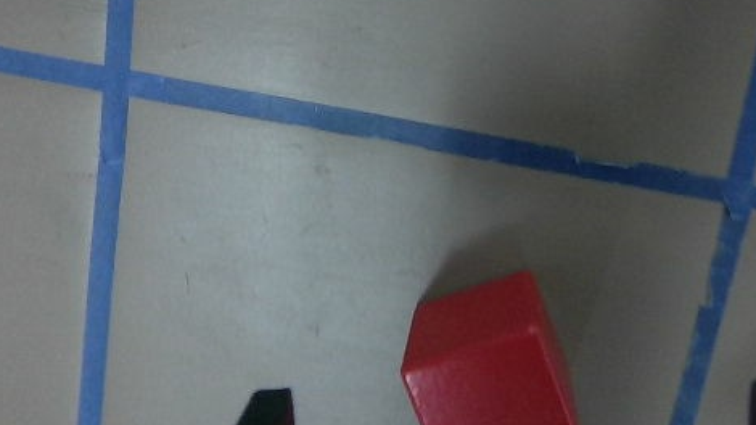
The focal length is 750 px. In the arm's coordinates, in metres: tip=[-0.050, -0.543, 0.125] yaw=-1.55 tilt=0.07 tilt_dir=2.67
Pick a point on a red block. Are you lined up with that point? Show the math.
Red block: pixel (483, 371)
Going straight down, the gripper lands at: (503, 228)
Gap right in the picture ≈ -0.008 m
Gap up in the picture ≈ -0.032 m
Picture right, in the arm's axes = (cos(yaw), sin(yaw)) = (cos(-1.55), sin(-1.55)) = (0.021, -1.000)
Picture up, in the arm's axes = (-sin(yaw), cos(yaw)) = (1.000, 0.021)
Move = gap right · picture right + gap up · picture up = -0.008 · (0.021, -1.000) + (-0.032) · (1.000, 0.021) = (-0.032, 0.007) m
Target = tip + move = (-0.050, -0.543) + (-0.032, 0.007) = (-0.082, -0.536) m
Length of the move = √((-0.032)² + 0.007²) = 0.033 m
Lined up (within 0.02 m)? 0.033 ≥ 0.02, so no
